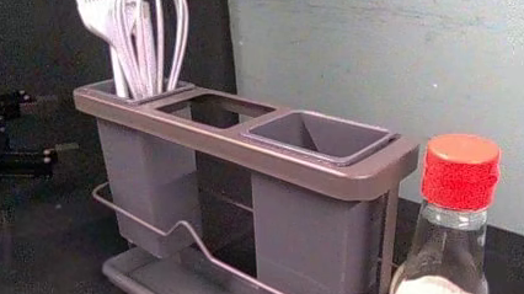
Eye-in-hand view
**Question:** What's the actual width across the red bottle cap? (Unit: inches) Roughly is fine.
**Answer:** 1 inch

